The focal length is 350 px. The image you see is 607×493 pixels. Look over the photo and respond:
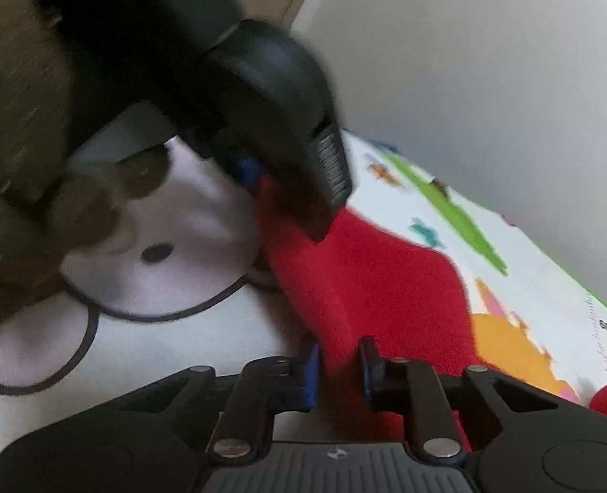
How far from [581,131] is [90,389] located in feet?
3.136

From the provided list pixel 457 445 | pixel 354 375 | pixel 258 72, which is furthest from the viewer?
pixel 354 375

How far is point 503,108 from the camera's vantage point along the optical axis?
750 mm

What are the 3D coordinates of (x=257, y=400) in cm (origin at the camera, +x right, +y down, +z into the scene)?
(-1.1, 3.5, 7.6)

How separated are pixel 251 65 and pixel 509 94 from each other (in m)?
0.901

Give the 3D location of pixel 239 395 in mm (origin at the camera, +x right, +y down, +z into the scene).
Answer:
(-16, 34, 77)

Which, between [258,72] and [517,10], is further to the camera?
[517,10]

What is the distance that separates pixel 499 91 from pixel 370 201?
716 mm

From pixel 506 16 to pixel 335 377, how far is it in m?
0.990

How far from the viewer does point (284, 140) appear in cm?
10.7

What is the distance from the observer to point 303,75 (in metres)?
0.090

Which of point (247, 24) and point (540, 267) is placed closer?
point (247, 24)

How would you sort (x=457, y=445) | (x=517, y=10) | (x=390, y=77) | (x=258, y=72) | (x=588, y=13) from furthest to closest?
1. (x=390, y=77)
2. (x=517, y=10)
3. (x=588, y=13)
4. (x=258, y=72)
5. (x=457, y=445)

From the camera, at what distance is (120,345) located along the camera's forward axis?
0.137m

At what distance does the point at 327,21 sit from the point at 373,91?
34.4 centimetres

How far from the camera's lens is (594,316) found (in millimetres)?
520

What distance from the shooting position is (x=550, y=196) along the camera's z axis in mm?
707

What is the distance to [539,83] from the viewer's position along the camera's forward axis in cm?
66.8

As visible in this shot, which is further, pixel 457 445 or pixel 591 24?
pixel 591 24

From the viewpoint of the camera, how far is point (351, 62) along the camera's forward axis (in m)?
1.021

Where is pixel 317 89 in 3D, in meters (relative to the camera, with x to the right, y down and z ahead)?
(0.003, -0.045, 0.095)

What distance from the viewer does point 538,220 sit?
2.405ft

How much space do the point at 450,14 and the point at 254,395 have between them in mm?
1057
